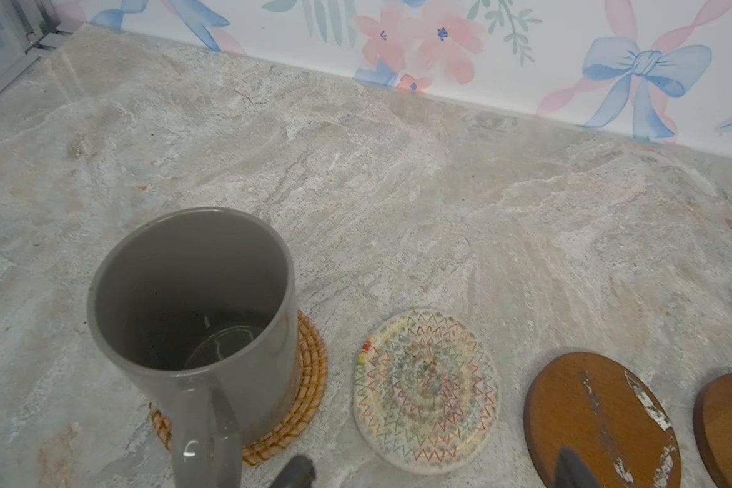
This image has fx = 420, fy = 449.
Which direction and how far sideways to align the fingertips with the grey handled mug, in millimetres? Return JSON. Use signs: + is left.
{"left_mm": 134}
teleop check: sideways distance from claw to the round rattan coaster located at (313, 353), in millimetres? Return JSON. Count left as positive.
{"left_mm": 76}
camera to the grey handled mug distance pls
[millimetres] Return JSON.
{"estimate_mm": 246}
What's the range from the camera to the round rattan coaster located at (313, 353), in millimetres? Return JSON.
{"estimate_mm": 292}
